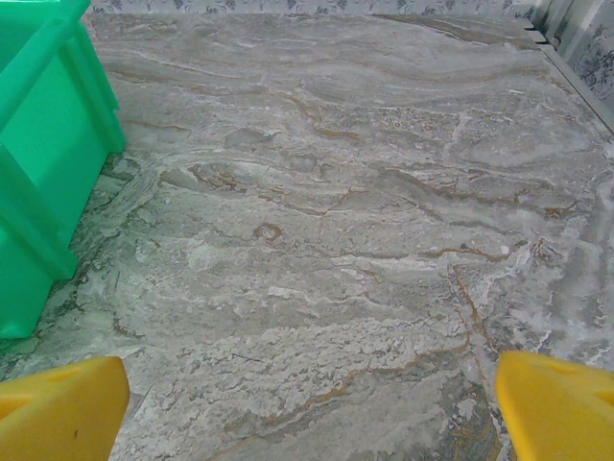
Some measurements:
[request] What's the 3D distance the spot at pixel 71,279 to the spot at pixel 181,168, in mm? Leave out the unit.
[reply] 86
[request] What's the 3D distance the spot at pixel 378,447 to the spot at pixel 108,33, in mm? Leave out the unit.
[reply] 378
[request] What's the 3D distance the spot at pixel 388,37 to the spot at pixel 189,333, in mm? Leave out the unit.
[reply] 301
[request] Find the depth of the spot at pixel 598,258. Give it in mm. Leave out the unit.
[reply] 191
